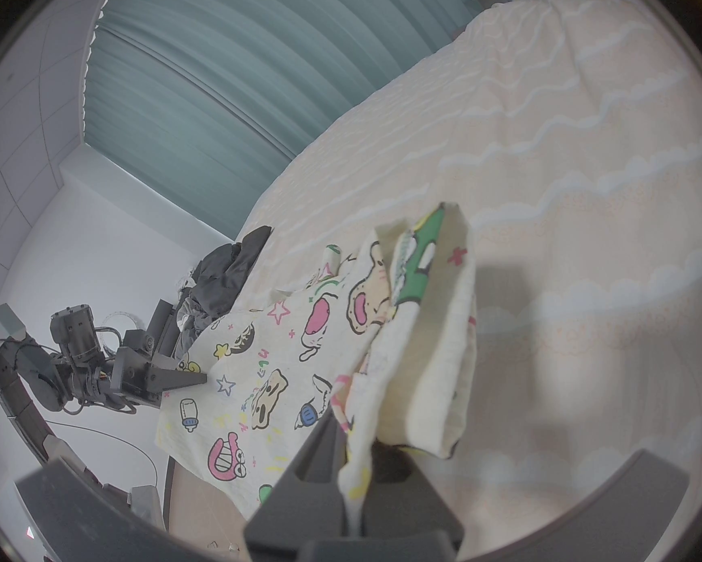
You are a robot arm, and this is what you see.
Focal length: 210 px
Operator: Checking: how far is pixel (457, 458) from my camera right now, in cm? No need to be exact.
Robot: 8 cm
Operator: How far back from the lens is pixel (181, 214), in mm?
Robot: 2081 mm
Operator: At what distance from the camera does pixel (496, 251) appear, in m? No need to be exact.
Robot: 0.12 m
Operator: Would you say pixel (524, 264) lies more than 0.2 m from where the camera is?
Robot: No
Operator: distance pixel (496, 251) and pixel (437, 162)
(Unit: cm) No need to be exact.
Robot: 14 cm
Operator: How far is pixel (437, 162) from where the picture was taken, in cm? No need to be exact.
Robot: 21 cm
